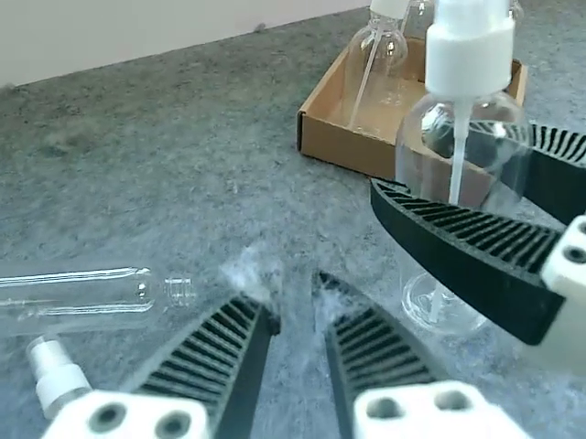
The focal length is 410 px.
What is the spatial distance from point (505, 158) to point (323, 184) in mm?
203

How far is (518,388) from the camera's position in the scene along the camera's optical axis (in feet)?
0.74

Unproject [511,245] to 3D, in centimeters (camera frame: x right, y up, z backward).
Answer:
(5.8, -0.7, -11.1)

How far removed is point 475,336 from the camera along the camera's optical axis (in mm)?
246

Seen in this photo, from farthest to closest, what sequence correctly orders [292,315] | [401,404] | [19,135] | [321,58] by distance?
[321,58] → [19,135] → [292,315] → [401,404]

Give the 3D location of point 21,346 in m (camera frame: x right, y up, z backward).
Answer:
(-0.159, -0.074, -0.241)

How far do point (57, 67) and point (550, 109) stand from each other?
19.07 inches

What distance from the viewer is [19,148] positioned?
35.2 centimetres

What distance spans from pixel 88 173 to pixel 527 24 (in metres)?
0.52

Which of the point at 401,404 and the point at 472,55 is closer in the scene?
the point at 401,404

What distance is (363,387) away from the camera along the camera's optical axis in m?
0.09

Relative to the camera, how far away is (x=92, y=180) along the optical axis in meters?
0.33

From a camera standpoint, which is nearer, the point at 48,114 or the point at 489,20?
the point at 489,20

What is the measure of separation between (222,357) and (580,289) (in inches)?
3.21

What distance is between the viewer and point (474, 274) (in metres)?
0.11

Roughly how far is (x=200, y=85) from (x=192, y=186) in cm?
14.0

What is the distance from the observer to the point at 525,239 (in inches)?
4.40

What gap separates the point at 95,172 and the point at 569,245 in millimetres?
329

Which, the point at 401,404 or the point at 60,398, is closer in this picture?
the point at 401,404

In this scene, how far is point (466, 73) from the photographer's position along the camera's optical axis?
117 mm

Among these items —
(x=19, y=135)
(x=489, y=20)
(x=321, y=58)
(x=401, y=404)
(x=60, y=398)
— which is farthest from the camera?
(x=321, y=58)

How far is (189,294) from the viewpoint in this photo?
0.26 meters

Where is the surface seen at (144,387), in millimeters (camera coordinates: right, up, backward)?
(-31, -34, -85)
